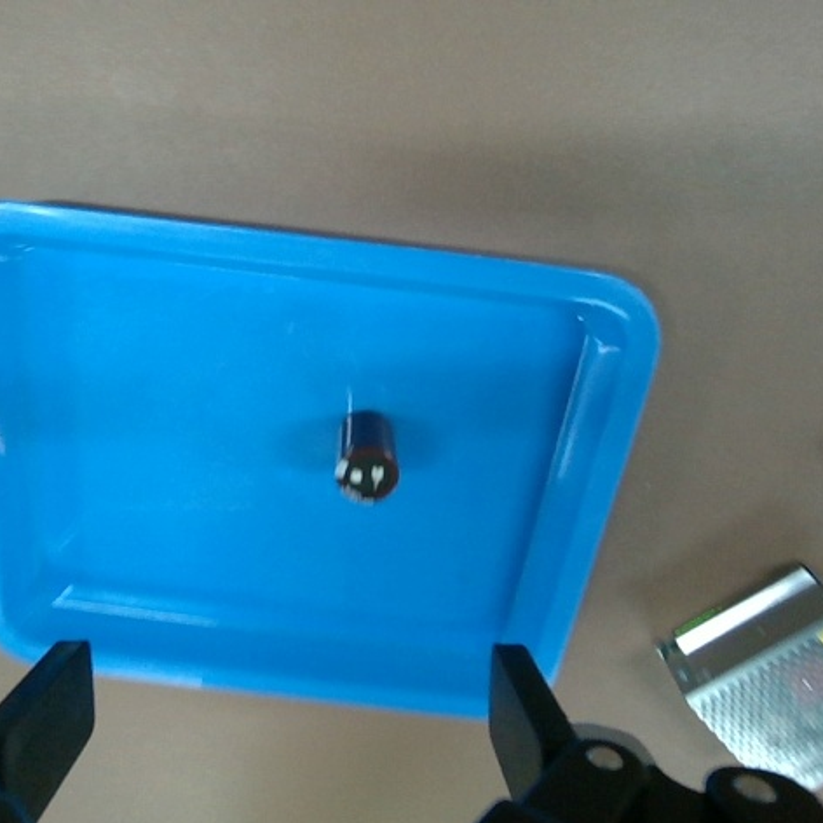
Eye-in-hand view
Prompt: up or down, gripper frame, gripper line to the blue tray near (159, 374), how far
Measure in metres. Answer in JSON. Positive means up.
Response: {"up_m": 0.073}

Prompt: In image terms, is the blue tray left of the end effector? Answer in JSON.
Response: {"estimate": true}

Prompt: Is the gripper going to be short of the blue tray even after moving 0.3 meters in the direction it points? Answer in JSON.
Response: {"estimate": false}

